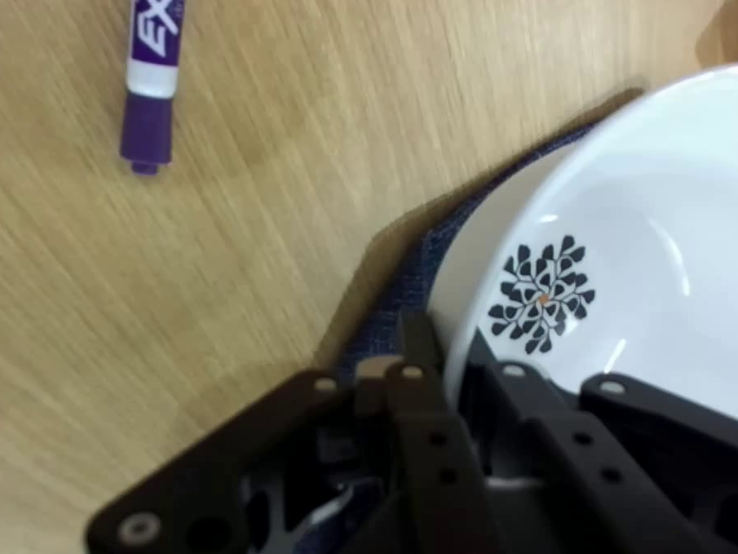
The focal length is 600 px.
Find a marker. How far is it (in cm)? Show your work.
Position in the image: (151, 126)
Opposite edges: (126, 77), (176, 80)
Size in pixels = √((176 - 126)² + (80 - 77)²) = 50 px
Real size ≈ 1.6 cm
Depth = focal length × real size / size in pixels = 600 × 1.6 / 50 = 19.2 cm
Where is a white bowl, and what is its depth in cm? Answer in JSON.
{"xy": [673, 231], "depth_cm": 19.4}
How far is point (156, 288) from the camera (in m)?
0.254
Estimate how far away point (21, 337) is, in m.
0.239
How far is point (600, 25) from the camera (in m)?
0.288
